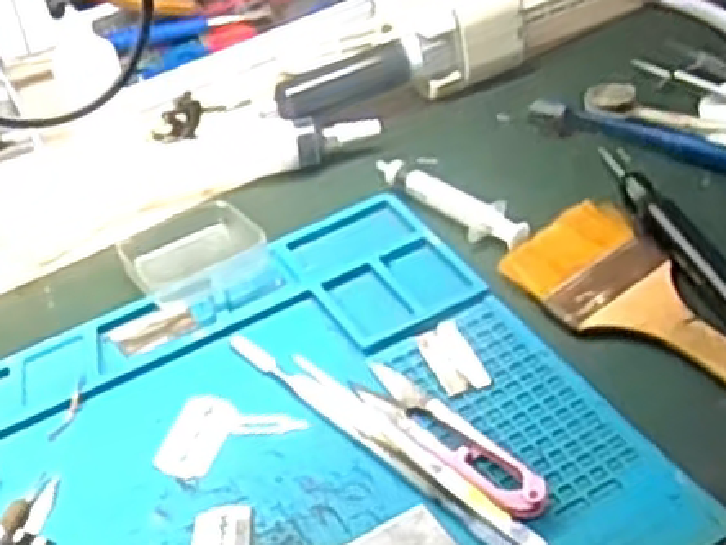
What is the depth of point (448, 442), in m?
0.439
